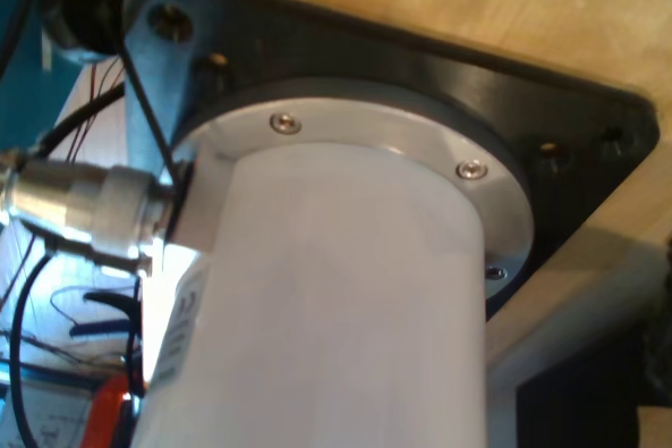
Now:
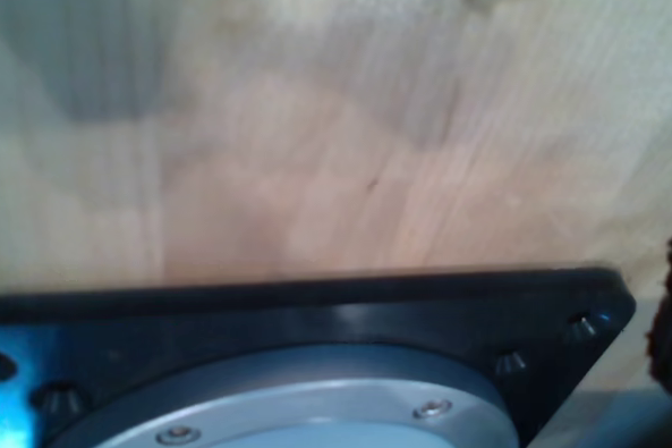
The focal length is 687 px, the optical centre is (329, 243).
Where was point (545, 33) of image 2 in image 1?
out of view
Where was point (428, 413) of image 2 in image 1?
[468, 175]
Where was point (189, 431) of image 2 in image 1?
[294, 123]
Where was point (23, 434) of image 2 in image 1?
[178, 98]
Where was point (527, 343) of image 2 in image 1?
[563, 146]
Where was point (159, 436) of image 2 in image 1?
[272, 119]
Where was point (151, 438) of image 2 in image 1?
[267, 118]
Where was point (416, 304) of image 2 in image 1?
[483, 73]
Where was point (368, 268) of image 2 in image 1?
[456, 34]
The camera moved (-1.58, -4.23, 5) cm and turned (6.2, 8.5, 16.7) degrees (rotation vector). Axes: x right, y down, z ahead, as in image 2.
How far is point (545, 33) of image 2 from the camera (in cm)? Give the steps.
Same point in image 1: out of view, so can't triangulate
Estimated depth ~ 10.1 cm
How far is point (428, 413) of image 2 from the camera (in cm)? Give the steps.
Same point in image 1: (468, 175)
Lens distortion: small
Without the rotation = (468, 175) rotated by (-6.2, -8.5, -16.7) degrees = (351, 228)
Shift in y = 228 - 413 = -185 px
Pixels from centre = 228 - 243 = -15 px
Depth = (focal length * move down - pixels from centre * move ahead) / shift = (687 * (-4.23) - (-15) * 5) / (-185) = (-2906.01 - (-75)) / (-185) = -2831.01 / (-185) = 15.3 cm
